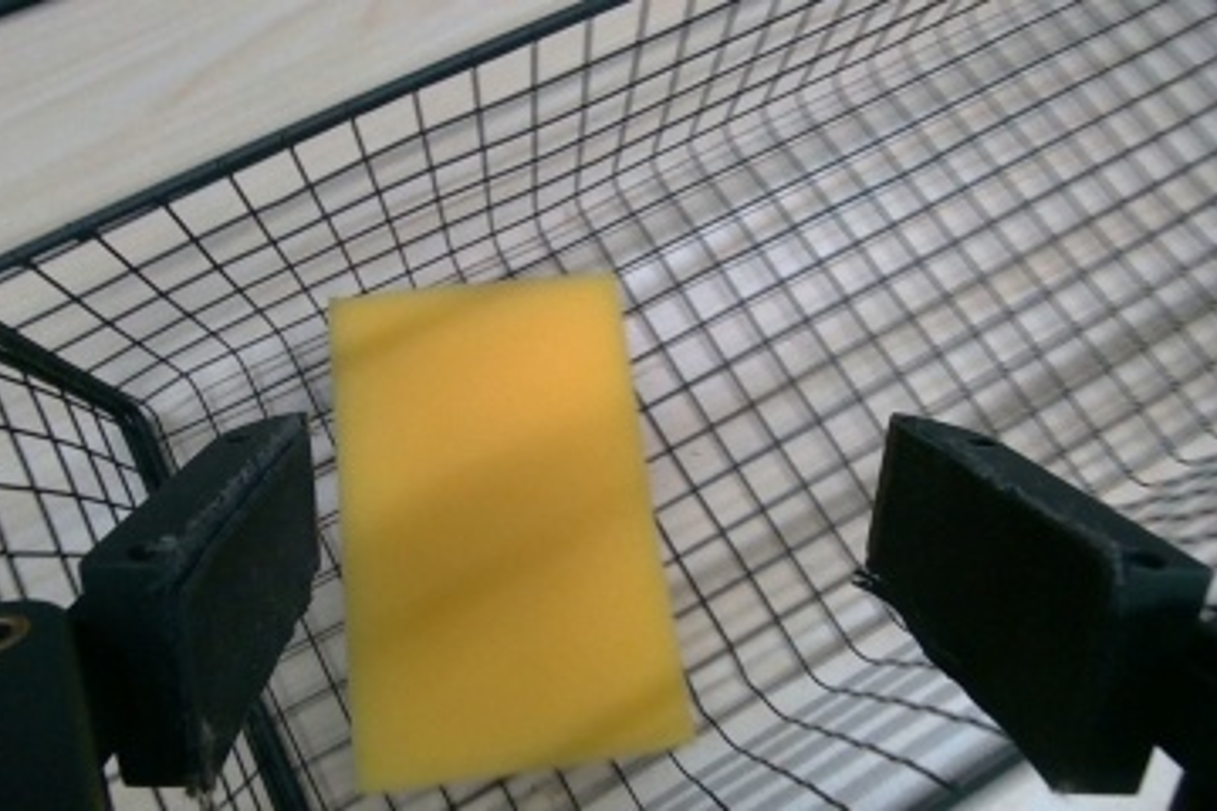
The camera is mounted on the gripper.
The overall length of the yellow sponge works out to 10cm.
The estimated width of the yellow sponge is 7cm.
As far as I can tell, the yellow sponge is 15cm from the camera.
